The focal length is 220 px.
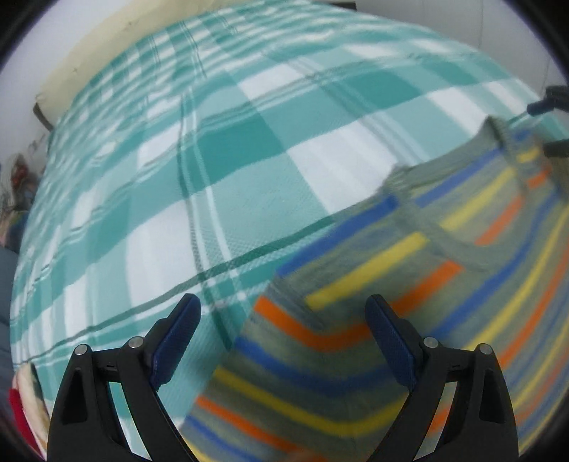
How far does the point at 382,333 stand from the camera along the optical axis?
8.5cm

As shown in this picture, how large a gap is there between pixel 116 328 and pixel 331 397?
184mm

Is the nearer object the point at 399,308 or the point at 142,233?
the point at 399,308

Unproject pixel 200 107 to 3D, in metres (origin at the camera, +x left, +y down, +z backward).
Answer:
(0.113, -0.179, -0.250)

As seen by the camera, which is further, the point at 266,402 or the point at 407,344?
the point at 266,402

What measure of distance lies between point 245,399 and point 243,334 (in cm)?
4.4

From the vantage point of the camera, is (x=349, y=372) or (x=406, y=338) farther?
(x=349, y=372)

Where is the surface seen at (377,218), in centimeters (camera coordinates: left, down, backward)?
(-6.2, -1.2, -13.3)

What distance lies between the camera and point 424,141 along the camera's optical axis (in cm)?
14.7

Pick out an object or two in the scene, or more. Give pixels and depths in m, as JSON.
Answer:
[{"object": "small knit sweater", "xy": [439, 302], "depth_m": 0.102}]

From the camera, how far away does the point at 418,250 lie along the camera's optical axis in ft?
0.389

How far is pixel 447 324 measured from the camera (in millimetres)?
95

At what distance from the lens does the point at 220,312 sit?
0.131m

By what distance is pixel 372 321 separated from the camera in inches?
3.80

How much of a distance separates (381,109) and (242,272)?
0.629 feet

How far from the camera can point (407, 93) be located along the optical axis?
17.2 cm

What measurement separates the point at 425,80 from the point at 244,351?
1.107 ft

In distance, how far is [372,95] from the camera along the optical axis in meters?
0.180
